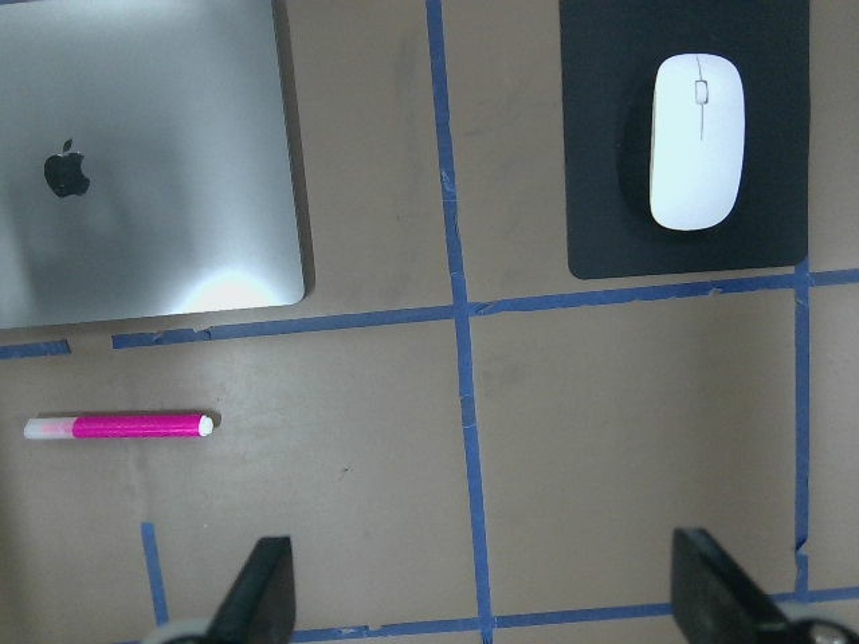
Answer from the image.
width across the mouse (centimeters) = 5.9
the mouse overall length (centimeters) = 11.1
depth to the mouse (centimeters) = 39.4
